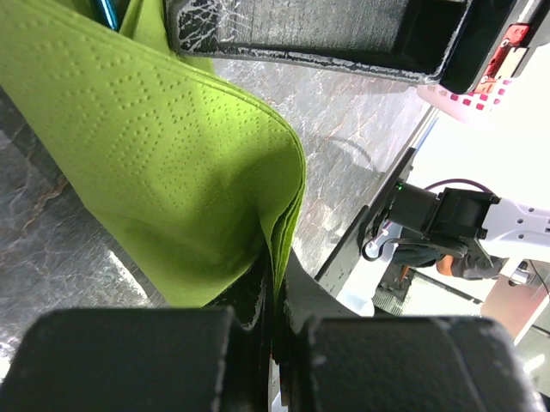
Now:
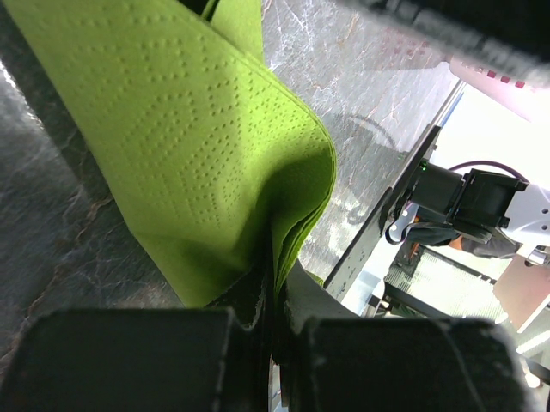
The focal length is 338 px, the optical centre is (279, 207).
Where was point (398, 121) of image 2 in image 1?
[366, 140]
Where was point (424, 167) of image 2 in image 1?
[400, 187]
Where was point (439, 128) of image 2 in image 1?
[414, 150]
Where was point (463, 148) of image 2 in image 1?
[441, 169]
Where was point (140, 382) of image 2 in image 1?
on the gripper
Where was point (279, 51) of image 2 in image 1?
[228, 68]
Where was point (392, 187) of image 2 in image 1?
[368, 206]
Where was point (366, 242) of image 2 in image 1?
[344, 260]
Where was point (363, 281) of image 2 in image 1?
[347, 300]
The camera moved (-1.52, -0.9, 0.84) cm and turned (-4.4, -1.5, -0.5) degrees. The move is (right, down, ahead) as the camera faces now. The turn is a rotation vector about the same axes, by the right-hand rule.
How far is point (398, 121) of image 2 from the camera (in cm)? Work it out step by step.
In image 1: (366, 140)
Lens distortion: small
Corrected for the turn = (366, 140) rotated by (4.4, 1.5, 0.5) degrees = (378, 113)
Disparity in x = 378 - 398 = -20 px
Pixels from centre = 378 - 279 = 99 px
Depth = (focal length * move right - pixels from centre * move ahead) / disparity = (338 * (-1.52) - 99 * 0.84) / (-20) = (-513.76 - 83.16) / (-20) = -596.92 / (-20) = 29.8 cm
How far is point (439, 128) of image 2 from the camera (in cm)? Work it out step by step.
In image 1: (414, 150)
Lens distortion: small
Corrected for the turn = (414, 150) rotated by (4.4, 1.5, 0.5) degrees = (427, 123)
Disparity in x = 427 - 439 = -12 px
Pixels from centre = 427 - 279 = 148 px
Depth = (focal length * move right - pixels from centre * move ahead) / disparity = (338 * (-1.52) - 148 * 0.84) / (-12) = (-513.76 - 124.32) / (-12) = -638.08 / (-12) = 53.2 cm
